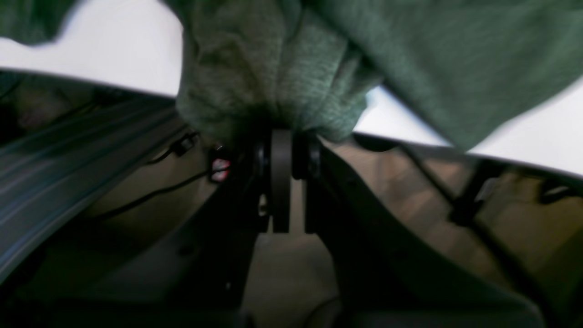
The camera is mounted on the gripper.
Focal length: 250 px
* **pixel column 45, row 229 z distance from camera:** 182 millimeters
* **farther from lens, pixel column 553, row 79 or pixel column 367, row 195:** pixel column 553, row 79
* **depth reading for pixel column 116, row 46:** 125 millimeters
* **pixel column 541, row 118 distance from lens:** 138 millimeters
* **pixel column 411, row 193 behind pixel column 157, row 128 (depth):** 735 millimeters
